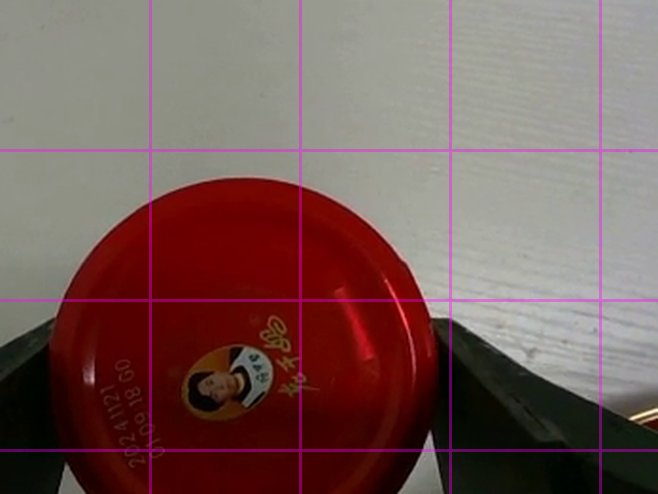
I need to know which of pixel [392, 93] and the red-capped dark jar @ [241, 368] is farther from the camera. Pixel [392, 93]
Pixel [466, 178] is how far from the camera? 271 millimetres
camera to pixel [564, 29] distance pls 283 millimetres
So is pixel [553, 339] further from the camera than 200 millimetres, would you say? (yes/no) Yes
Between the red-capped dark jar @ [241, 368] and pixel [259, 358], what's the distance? 4 millimetres
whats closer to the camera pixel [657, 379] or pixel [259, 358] Pixel [259, 358]
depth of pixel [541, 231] 270 millimetres
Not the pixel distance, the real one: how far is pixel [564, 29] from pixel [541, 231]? 78 millimetres
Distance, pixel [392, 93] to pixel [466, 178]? 41 millimetres
